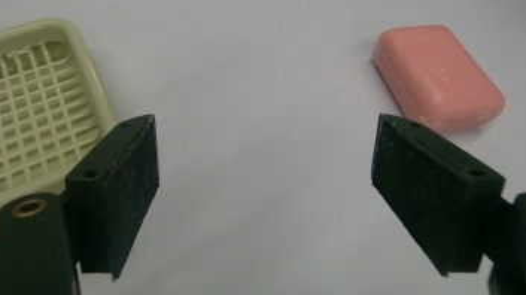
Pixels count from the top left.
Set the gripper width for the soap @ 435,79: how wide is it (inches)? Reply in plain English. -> From the image, the width of the soap @ 435,79 is estimated at 2.3 inches.
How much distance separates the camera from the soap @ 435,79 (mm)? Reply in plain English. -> The distance between the lens and the soap @ 435,79 is 199 millimetres.
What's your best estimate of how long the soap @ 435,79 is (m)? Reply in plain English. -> Judging from the image, the soap @ 435,79 is about 0.083 metres long.
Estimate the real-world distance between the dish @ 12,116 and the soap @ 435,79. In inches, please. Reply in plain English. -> The vector from the dish @ 12,116 to the soap @ 435,79 has a length of 10.0 inches.
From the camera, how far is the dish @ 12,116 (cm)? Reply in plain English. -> In this image, the depth of the dish @ 12,116 is roughly 18.6 centimetres.
